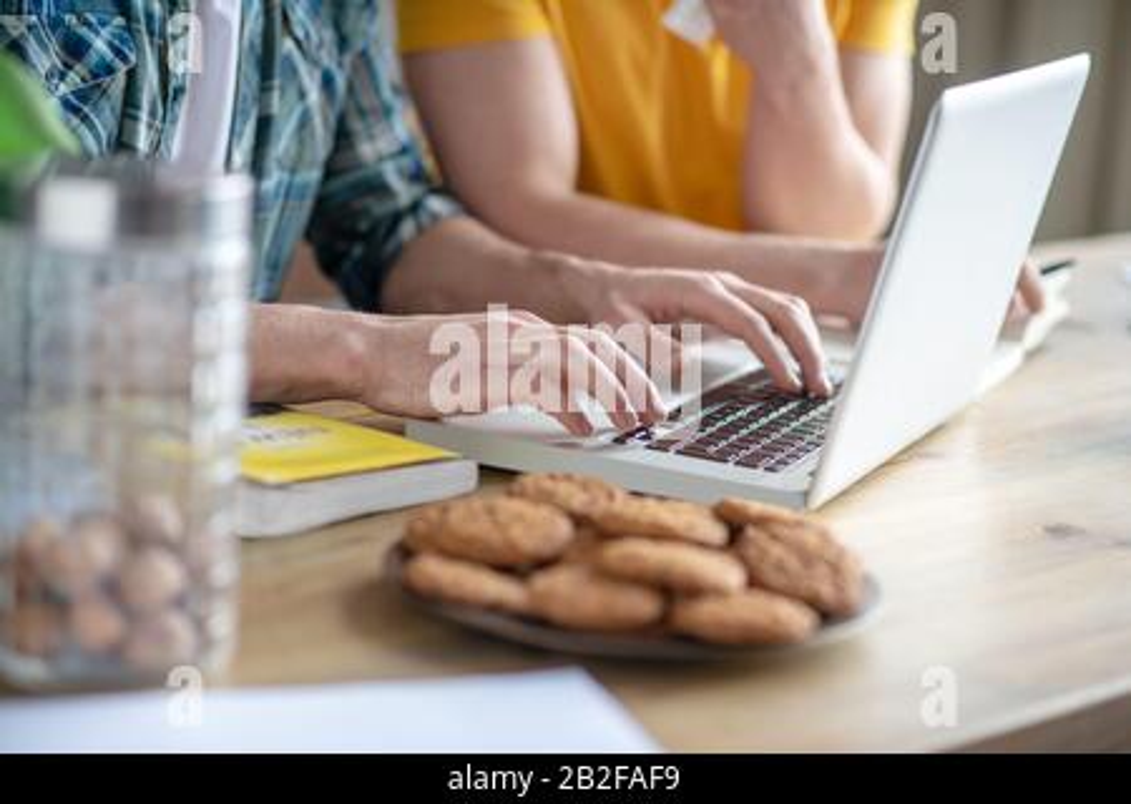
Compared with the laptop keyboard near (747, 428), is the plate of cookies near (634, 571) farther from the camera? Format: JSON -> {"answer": false}
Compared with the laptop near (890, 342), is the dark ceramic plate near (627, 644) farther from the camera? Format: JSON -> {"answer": false}
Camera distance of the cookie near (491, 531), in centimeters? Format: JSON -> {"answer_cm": 116.9}
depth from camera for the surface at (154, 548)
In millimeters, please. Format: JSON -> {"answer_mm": 1071}
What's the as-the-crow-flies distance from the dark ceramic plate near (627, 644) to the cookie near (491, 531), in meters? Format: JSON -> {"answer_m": 0.082}
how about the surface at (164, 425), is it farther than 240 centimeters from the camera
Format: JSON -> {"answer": false}
